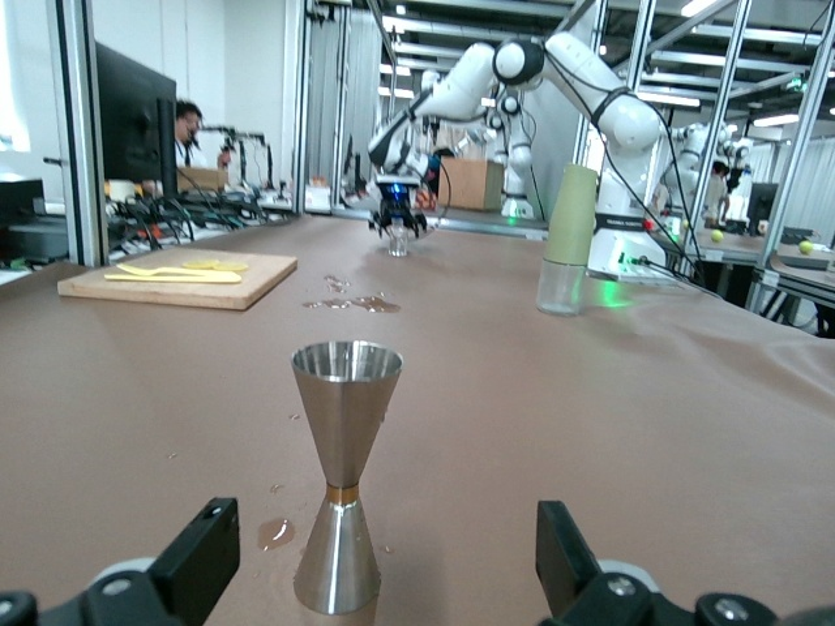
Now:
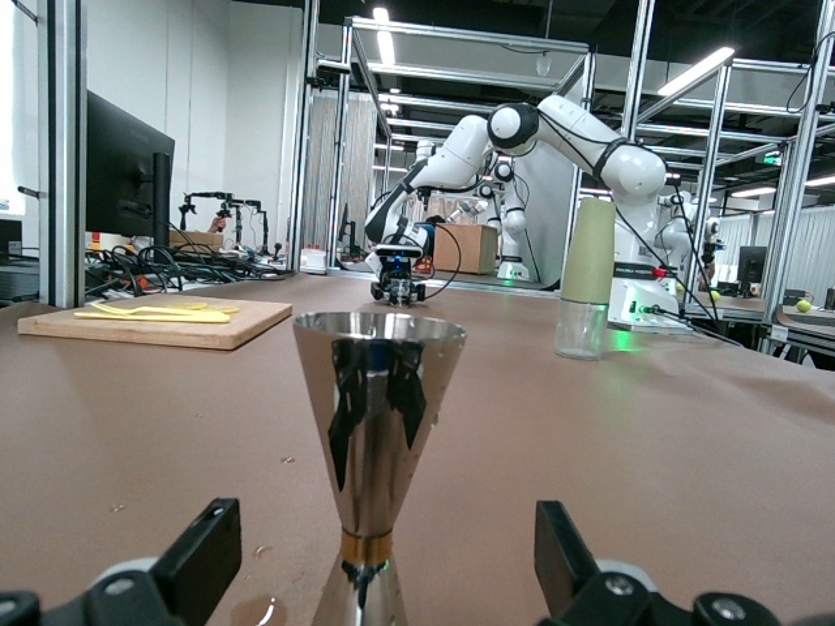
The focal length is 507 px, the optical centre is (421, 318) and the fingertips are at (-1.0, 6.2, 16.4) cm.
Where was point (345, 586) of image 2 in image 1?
[329, 515]
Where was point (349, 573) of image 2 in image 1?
[332, 507]
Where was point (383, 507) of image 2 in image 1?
[352, 469]
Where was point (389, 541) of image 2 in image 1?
[356, 490]
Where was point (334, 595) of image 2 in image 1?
[323, 521]
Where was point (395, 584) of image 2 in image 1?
[361, 516]
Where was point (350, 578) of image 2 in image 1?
[333, 511]
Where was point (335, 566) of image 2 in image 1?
[323, 503]
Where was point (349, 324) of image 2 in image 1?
[328, 359]
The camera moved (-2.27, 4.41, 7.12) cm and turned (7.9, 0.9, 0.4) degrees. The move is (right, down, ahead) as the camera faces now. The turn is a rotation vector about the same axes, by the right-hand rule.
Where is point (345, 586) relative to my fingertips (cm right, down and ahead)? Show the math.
Same point in image 1: (329, 515)
Lens distortion: small
Without the rotation = (329, 515) rotated by (-7.9, -0.9, -0.4) degrees = (316, 602)
Shift in x = 316 - 345 = -29 px
Pixels from centre = 316 - 421 = -105 px
Depth = (focal length * move right - pixels from centre * move ahead) / shift = (507 * (-2.27) - (-105) * 7.12) / (-29) = (-1150.89 - (-747.6)) / (-29) = -403.29 / (-29) = 13.9 cm
Right of the camera = (x - centre x) * depth / focal length = (345 - 421) * 13.9 / 507 = -2.1 cm
Down from the camera = (y - centre y) * depth / focal length = (586 - 318) * 13.9 / 507 = 7.3 cm
From the fingertips = (right, down, depth) - fingertips = (-2.1, 7.3, 13.9) - (-1.0, 6.2, 16.4) = (-1.1, 1.1, -2.5) cm
Between the fingers? maybe
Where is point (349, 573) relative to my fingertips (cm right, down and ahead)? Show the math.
Same point in image 1: (332, 507)
Lens distortion: small
Without the rotation = (332, 507) rotated by (-7.9, -0.9, -0.4) degrees = (319, 593)
Shift in x = 319 - 349 = -30 px
Pixels from centre = 319 - 421 = -102 px
Depth = (focal length * move right - pixels from centre * move ahead) / shift = (507 * (-2.27) - (-102) * 7.12) / (-30) = (-1150.89 - (-726.24)) / (-30) = -424.65 / (-30) = 14.2 cm
Right of the camera = (x - centre x) * depth / focal length = (349 - 421) * 14.2 / 507 = -2.0 cm
Down from the camera = (y - centre y) * depth / focal length = (573 - 318) * 14.2 / 507 = 7.1 cm
From the fingertips = (right, down, depth) - fingertips = (-2.0, 7.1, 14.2) - (-1.0, 6.2, 16.4) = (-1.0, 0.9, -2.2) cm
Between the fingers? yes
